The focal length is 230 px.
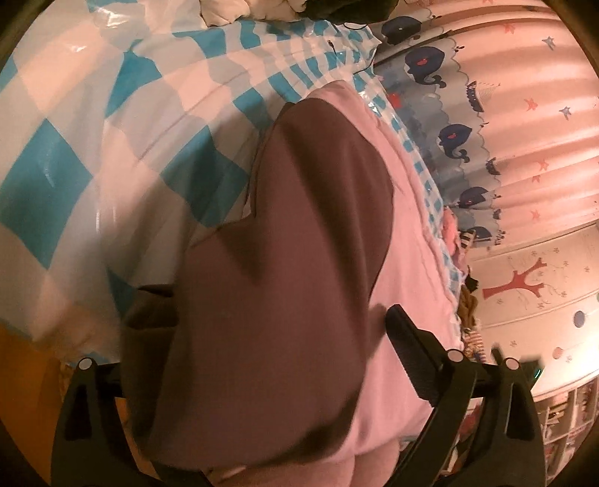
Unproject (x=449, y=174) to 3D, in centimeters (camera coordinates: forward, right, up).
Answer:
(110.6, 89.4, 41.4)

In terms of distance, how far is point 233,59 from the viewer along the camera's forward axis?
0.549 feet

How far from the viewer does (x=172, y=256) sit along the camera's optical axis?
11.2cm

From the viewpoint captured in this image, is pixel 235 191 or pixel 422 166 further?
pixel 422 166

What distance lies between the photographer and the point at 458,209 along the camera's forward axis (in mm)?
1319

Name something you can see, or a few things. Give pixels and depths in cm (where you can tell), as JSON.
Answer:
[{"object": "pink garment", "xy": [407, 239]}, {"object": "red tree sticker", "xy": [524, 284]}, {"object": "whale-print curtain", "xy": [449, 131], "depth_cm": 91.8}]

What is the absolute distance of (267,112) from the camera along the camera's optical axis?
0.213 m

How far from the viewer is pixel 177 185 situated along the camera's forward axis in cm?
11.5

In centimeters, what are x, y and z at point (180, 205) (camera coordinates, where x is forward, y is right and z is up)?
(11.7, -6.6, 2.2)

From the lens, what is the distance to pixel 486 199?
1.138m

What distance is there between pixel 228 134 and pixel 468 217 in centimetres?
174.3

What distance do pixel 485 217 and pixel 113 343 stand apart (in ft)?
6.180

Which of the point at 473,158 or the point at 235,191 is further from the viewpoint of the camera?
the point at 473,158

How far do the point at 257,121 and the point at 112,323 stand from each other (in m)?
0.197

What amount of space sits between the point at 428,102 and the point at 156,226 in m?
1.239

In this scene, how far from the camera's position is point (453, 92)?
741mm

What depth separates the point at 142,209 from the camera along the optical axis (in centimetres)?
9.4

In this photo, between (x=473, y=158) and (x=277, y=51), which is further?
(x=473, y=158)
